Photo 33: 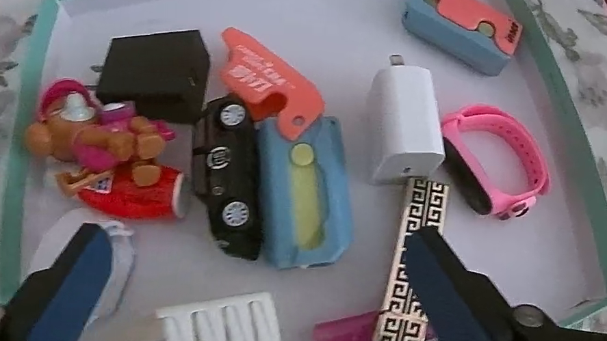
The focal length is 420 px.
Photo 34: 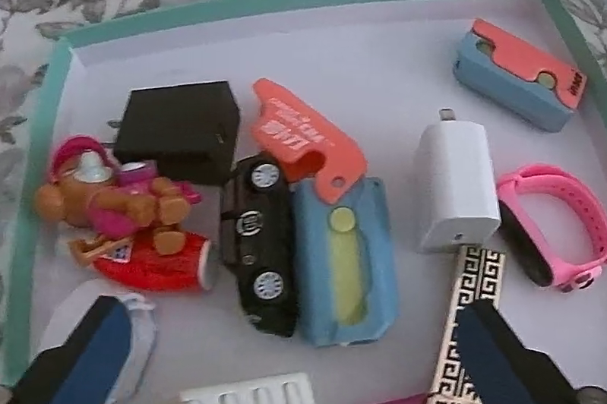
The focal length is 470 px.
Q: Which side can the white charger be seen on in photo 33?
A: Right.
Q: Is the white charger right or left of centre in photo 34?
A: Right.
